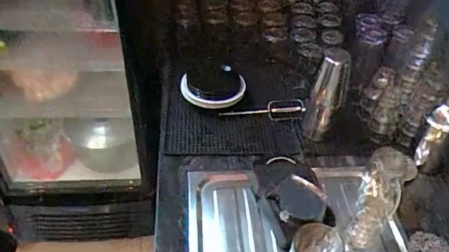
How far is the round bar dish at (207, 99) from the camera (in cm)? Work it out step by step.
Opposite edges: (181, 94), (245, 81)
Real size ≈ 15.6 cm
Size in pixels = √((245 - 181)² + (94 - 81)²) = 65 px
Focal length ≈ 420 px
Distance = focal length × real size / size in pixels = 420 × 15.6 / 65 = 100.8 cm
